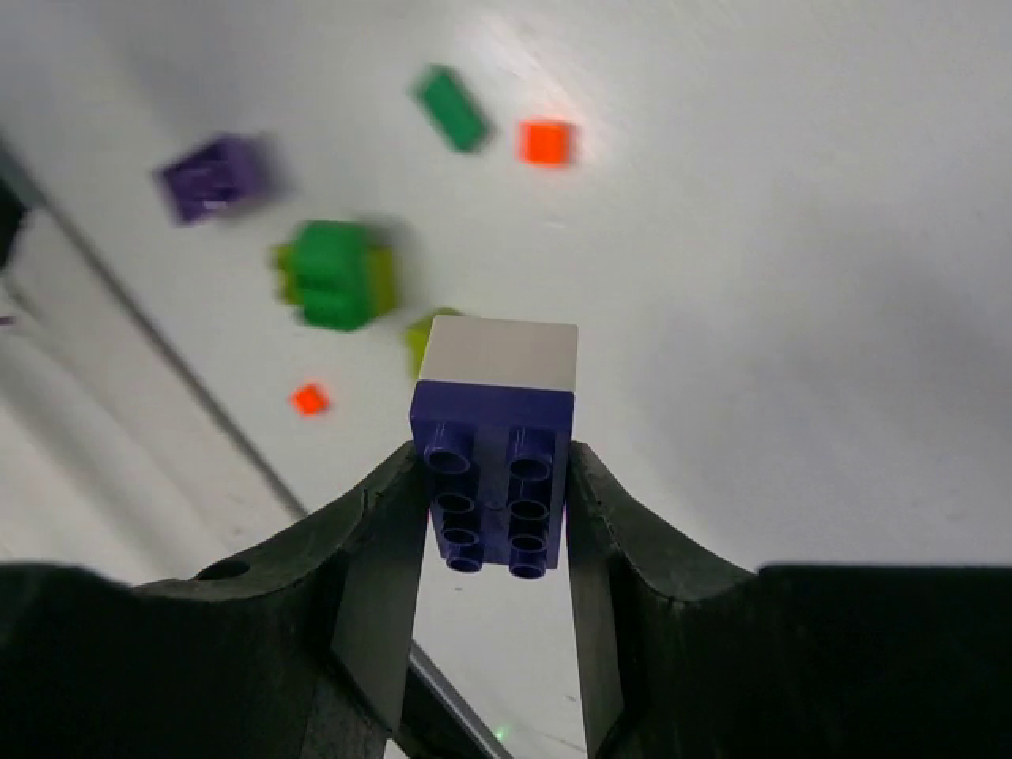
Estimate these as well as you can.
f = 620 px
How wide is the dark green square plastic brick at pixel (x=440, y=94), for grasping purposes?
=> 0.017 m.
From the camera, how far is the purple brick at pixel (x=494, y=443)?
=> 0.122 m.
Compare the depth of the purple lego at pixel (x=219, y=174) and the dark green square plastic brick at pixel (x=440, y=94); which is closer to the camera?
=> The dark green square plastic brick.
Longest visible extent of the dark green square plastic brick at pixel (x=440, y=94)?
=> 0.035 m.
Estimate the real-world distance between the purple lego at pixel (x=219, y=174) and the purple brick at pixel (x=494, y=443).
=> 0.259 m.
